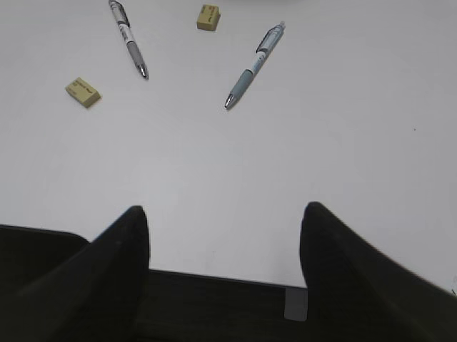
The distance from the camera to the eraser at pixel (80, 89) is 38.8 cm.
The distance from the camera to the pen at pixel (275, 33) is 42.7 cm.
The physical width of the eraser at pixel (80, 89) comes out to 2.1 cm.
